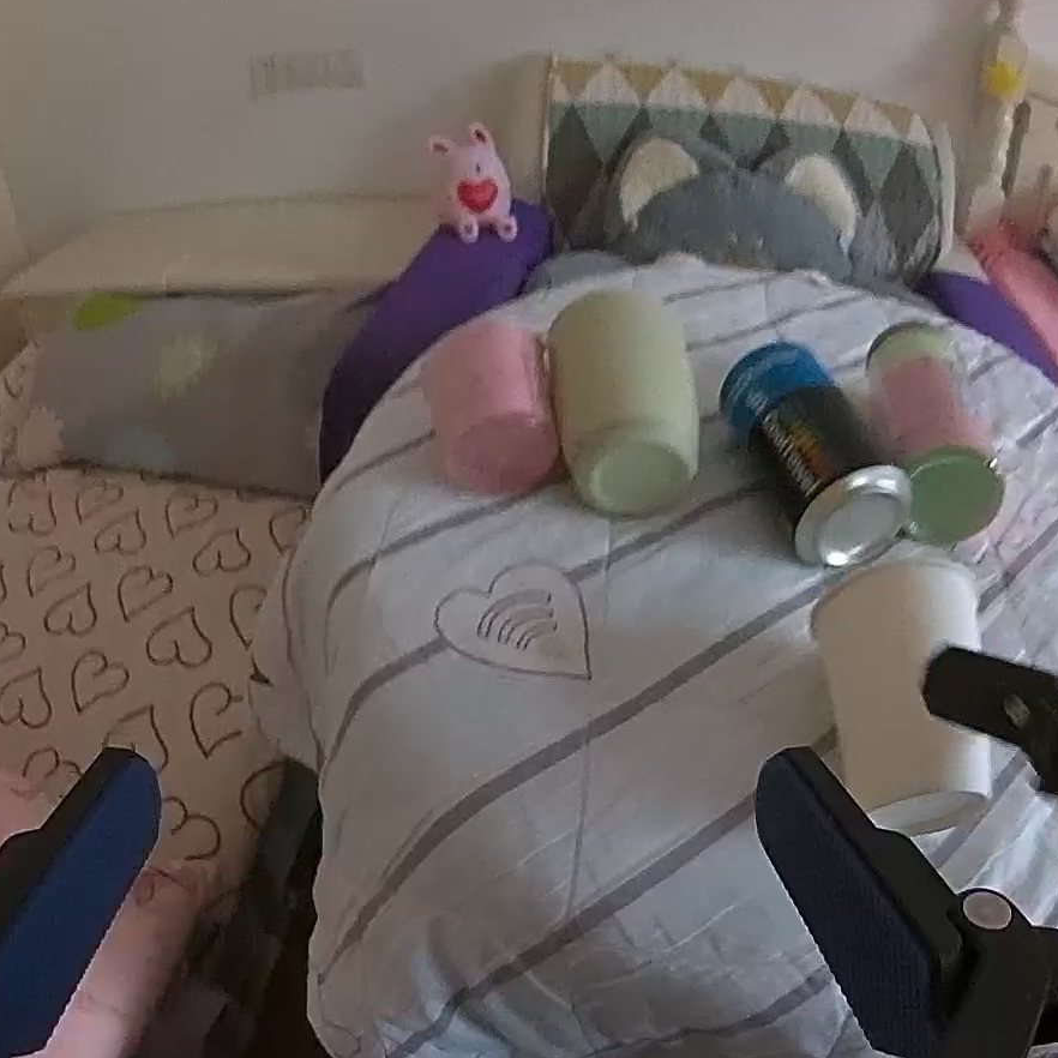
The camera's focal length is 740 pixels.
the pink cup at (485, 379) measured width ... 57 mm
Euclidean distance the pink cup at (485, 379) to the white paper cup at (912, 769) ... 254 mm
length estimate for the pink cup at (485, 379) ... 90 mm
